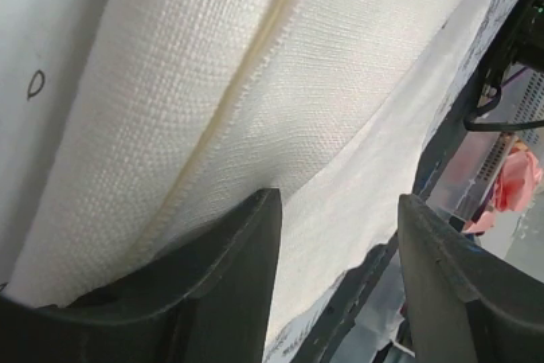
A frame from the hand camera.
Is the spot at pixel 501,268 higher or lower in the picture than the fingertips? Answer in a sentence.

The spot at pixel 501,268 is lower in the picture.

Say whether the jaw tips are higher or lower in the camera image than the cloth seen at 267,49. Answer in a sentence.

In the camera image, the jaw tips appear lower than the cloth seen at 267,49.

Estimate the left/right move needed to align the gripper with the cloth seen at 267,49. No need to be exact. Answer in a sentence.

The lateral shift required before the jaws line up with the cloth seen at 267,49 is 11 mm left.

